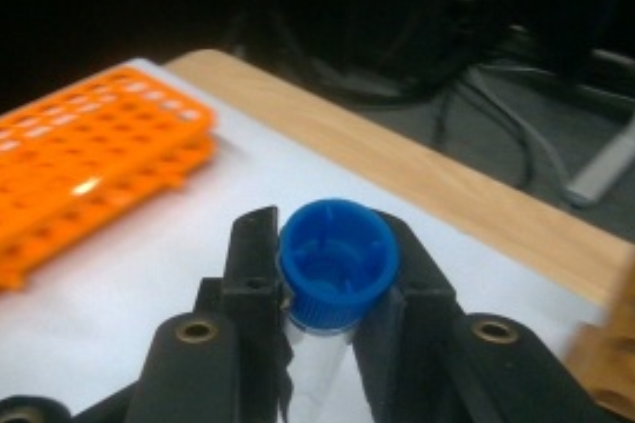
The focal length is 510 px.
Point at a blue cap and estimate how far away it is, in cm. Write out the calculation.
Pixel: (339, 257)
Opposite edges: (339, 200), (339, 330)
Size in the image = 330 - 200 = 130 px
Physical size ≈ 2.1 cm
Distance = focal length * physical size / size in the image = 510 * 2.1 / 130 = 8.2 cm
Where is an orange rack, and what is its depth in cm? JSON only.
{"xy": [10, 189], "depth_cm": 34.3}
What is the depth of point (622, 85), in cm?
171.6
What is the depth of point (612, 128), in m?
1.548
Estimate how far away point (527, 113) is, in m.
1.616
